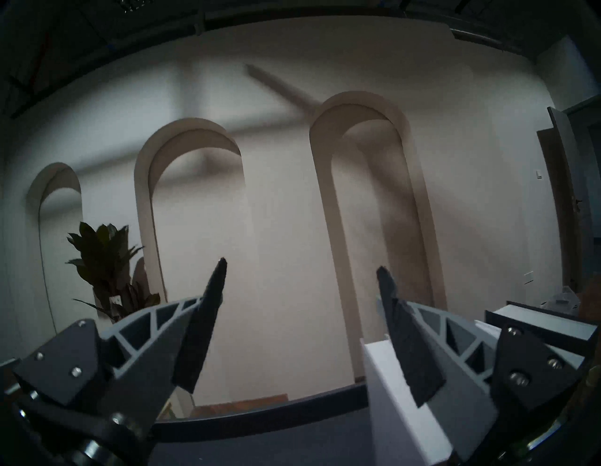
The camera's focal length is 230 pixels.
What is the distance between the camera and pixel (x=285, y=447)?
0.35 m
How far back from the lens is pixel (x=428, y=180)?
1.61 m
Which lies at a shorter distance from the camera: pixel (x=348, y=328) or pixel (x=337, y=402)?
Pixel (x=337, y=402)
Along the viewing direction, how far away is pixel (x=236, y=400)?
1.67 m
How far off is pixel (x=355, y=310) from whoever took this picture?
1.74 m
Determine whether pixel (x=351, y=262) is positioned at a distance of less than 4 m from the camera.
Yes
For the log: distance between pixel (x=348, y=328) and pixel (x=236, y=400)?
1.06 m
